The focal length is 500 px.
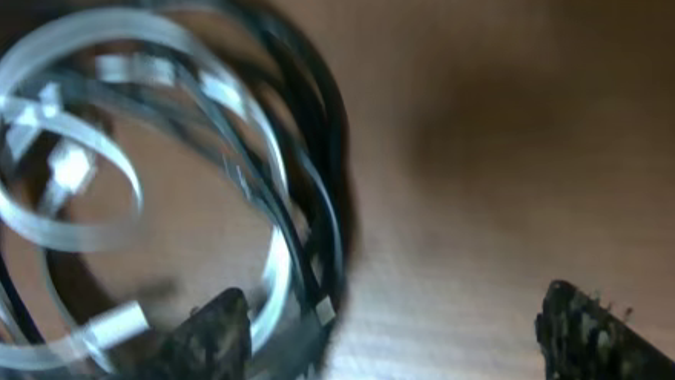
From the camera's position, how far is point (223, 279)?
198 mm

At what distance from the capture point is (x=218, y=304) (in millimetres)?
90

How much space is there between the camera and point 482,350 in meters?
0.180

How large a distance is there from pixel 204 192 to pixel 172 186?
0.044ft

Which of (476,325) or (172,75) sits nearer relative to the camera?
(476,325)

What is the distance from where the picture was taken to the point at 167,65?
0.668 ft

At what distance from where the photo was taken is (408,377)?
18.5 centimetres

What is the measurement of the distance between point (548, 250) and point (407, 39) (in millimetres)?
95

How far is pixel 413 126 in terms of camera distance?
0.611 feet

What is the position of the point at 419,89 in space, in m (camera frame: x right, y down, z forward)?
(0.032, -0.038, 0.186)

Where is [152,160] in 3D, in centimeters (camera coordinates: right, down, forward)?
(-7.2, -1.2, 20.4)

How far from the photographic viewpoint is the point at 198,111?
201mm

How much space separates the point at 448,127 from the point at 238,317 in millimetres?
115

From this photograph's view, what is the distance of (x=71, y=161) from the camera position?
0.687 ft

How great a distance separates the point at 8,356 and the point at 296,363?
0.115 metres

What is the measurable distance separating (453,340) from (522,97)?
9.4 centimetres

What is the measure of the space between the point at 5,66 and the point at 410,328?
19.1 centimetres

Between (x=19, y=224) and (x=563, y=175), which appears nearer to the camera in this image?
(x=563, y=175)

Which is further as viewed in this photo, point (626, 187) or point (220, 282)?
point (220, 282)

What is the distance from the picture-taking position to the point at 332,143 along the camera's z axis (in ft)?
0.628

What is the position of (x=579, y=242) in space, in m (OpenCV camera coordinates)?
(0.088, 0.019, 0.175)
